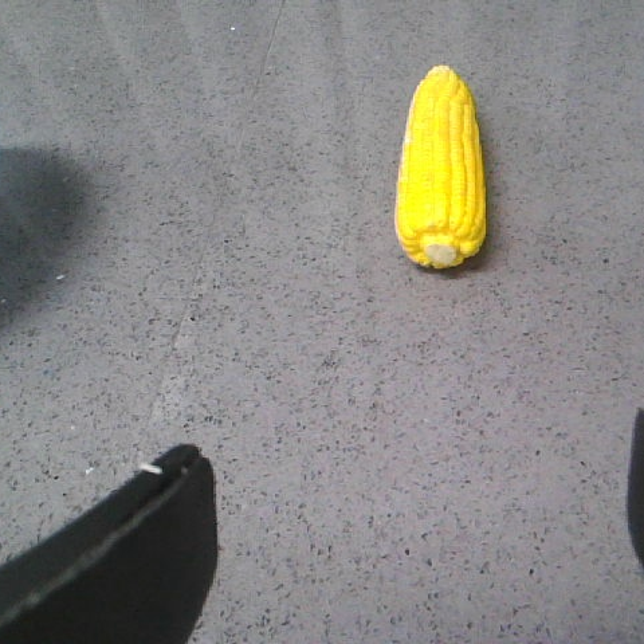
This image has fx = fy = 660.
- need width of the corn
Use mm.
- 48 mm.
- Estimate the distance between the camera and the corn. Use mm.
- 362 mm.
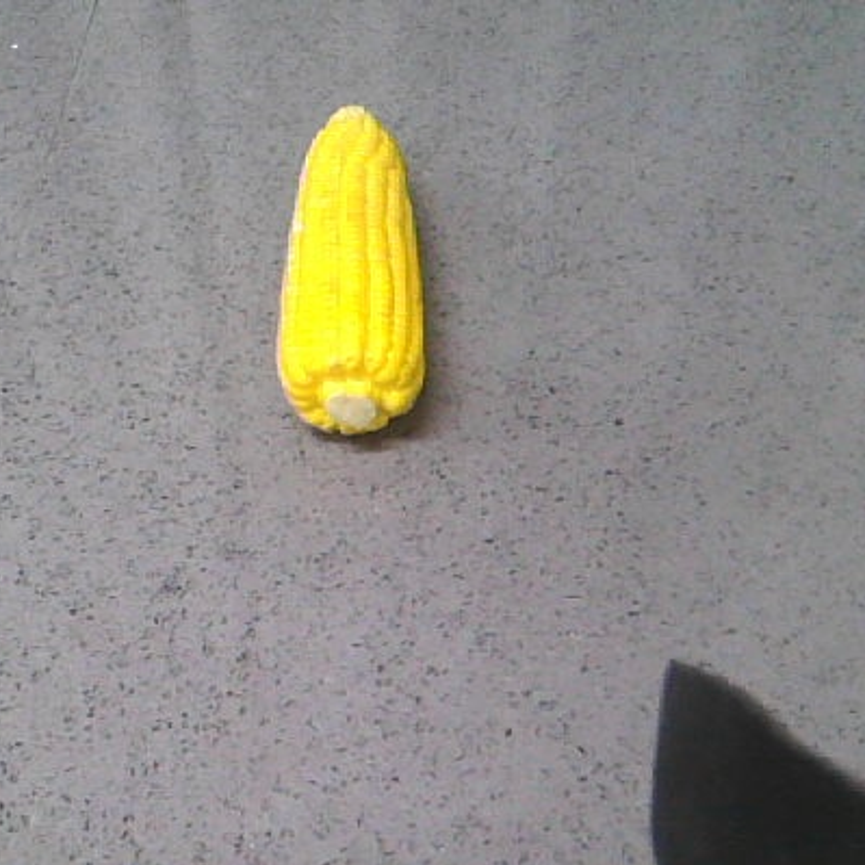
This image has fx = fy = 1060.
- Estimate the distance between the camera and the corn. Use mm.
- 348 mm.
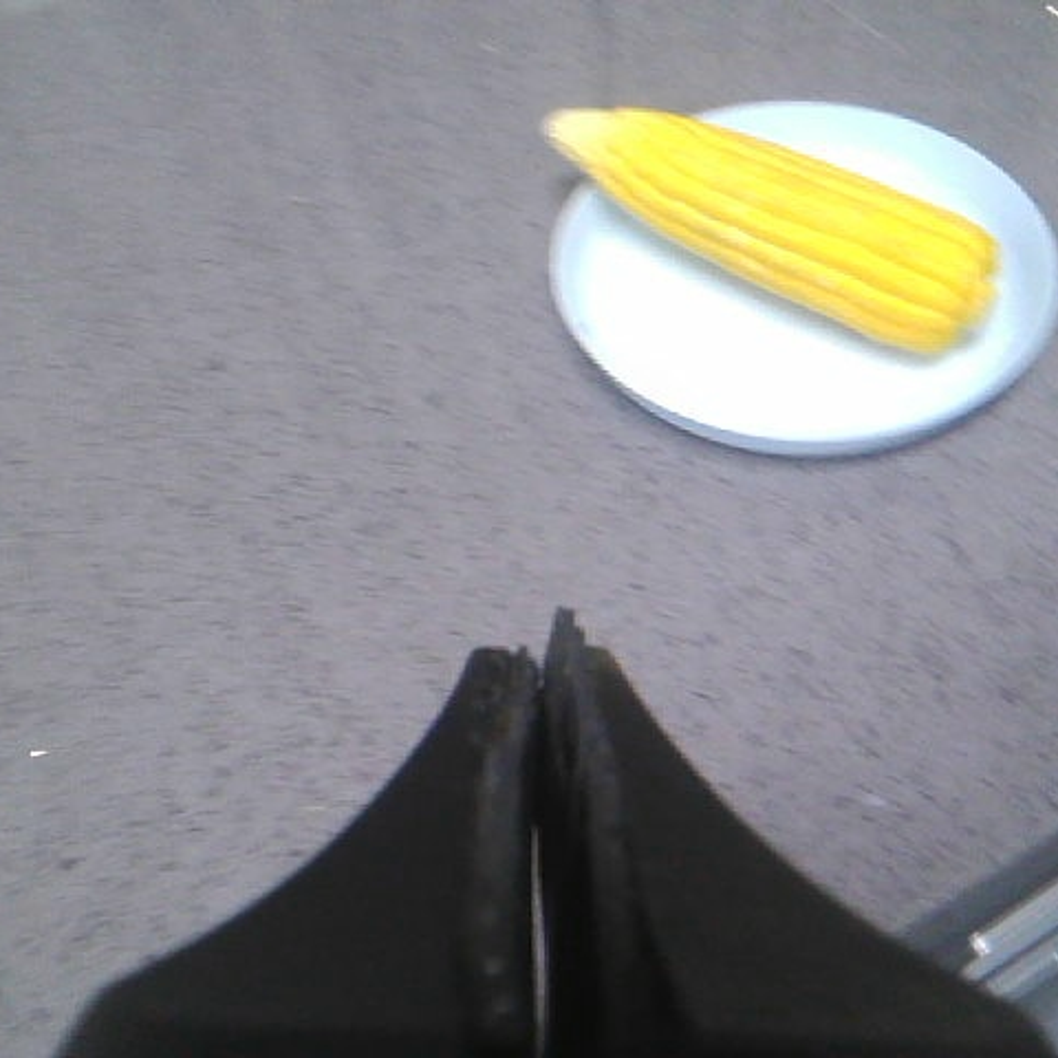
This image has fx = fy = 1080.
- Estimate the distance between the camera and the corn. Use mm.
- 371 mm.
